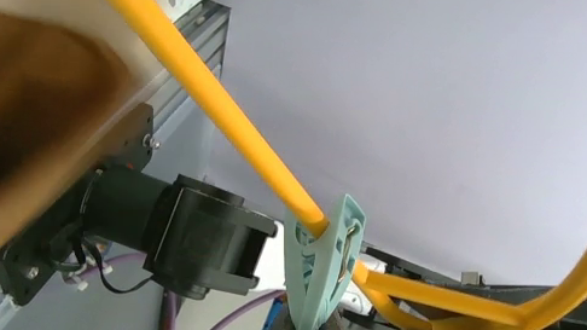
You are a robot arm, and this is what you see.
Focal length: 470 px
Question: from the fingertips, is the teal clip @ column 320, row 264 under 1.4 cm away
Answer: No

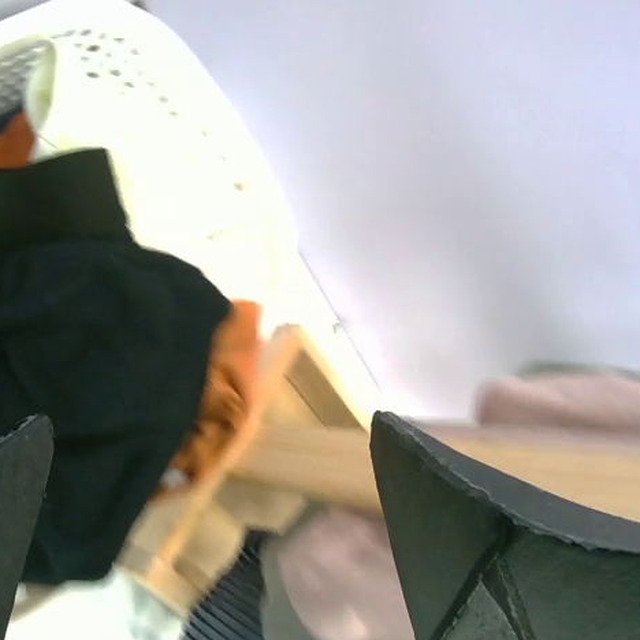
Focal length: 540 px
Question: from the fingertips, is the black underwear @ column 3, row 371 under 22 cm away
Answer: Yes

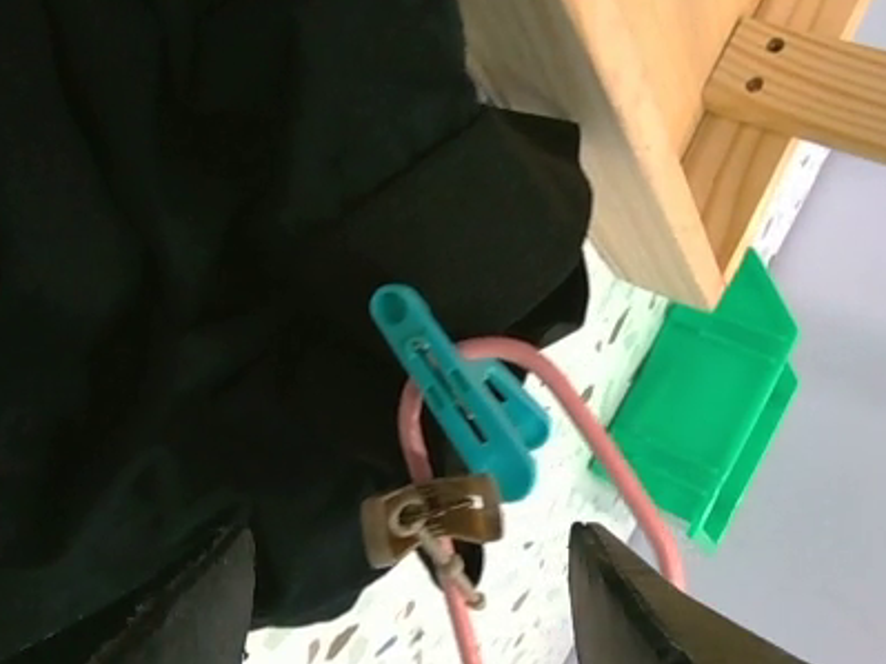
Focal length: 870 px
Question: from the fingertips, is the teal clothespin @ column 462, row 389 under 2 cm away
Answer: No

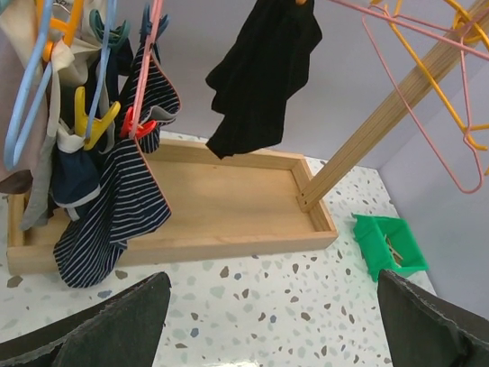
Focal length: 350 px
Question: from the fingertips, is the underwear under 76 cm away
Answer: Yes

